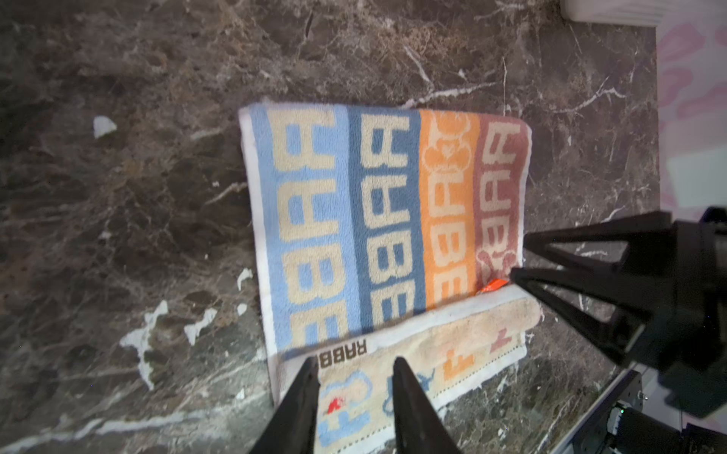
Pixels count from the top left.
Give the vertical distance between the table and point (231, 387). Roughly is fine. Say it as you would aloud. zero centimetres
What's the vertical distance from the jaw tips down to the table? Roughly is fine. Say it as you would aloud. nine centimetres
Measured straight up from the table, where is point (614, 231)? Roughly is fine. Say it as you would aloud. ten centimetres
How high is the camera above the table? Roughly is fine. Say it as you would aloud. seventeen centimetres
